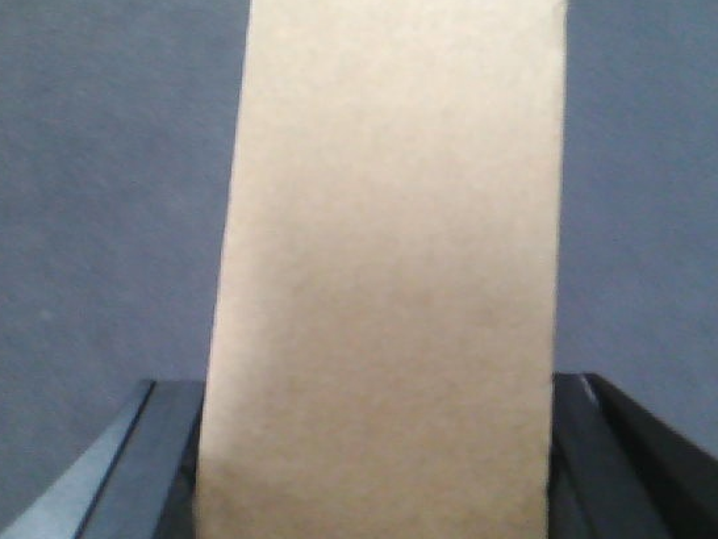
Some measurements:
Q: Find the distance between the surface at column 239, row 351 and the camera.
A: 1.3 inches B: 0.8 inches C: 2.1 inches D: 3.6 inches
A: D
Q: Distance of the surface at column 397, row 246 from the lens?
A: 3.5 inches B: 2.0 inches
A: A
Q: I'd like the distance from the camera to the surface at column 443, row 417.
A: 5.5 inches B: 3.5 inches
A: B
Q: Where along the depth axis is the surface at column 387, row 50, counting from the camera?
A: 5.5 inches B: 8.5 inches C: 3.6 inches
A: C
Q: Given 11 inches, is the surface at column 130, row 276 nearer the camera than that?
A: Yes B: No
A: B
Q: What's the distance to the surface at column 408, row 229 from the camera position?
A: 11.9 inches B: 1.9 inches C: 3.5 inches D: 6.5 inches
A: C
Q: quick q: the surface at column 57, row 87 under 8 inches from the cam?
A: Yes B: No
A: B
